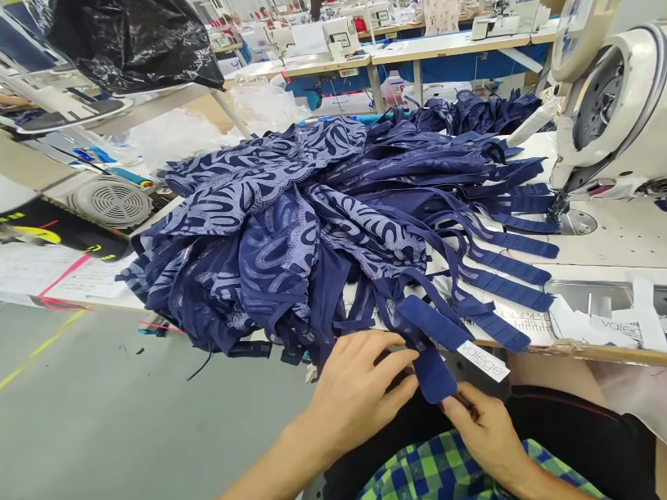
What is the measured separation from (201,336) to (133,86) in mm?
429

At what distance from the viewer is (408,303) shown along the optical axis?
10.82 inches

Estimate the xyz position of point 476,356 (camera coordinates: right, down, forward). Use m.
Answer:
(0.136, 0.133, 0.227)

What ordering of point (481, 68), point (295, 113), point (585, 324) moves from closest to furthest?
point (585, 324) < point (295, 113) < point (481, 68)

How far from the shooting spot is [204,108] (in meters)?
0.843

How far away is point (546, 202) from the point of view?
0.310 m

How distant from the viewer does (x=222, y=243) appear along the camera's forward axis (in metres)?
0.348

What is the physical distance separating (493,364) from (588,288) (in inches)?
5.94

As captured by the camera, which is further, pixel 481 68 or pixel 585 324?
pixel 481 68

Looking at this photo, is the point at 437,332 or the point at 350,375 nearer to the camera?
the point at 350,375

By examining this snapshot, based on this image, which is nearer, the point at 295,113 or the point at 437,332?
the point at 437,332

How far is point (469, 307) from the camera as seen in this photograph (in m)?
0.254

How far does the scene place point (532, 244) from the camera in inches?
11.11

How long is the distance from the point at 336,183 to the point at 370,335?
0.850 feet

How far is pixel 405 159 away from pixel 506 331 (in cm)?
29.7

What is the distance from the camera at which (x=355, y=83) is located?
148.9 centimetres

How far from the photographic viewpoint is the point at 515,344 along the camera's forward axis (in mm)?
223

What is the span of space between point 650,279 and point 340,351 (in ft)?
1.087

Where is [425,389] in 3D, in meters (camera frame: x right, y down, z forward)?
(0.080, 0.158, 0.217)

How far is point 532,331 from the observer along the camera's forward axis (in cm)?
22.7

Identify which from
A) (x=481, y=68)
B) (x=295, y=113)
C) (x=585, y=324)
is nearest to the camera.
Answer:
(x=585, y=324)

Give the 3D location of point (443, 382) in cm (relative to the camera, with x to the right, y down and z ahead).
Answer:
(9.5, 15.0, 21.2)

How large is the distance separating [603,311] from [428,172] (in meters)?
0.284
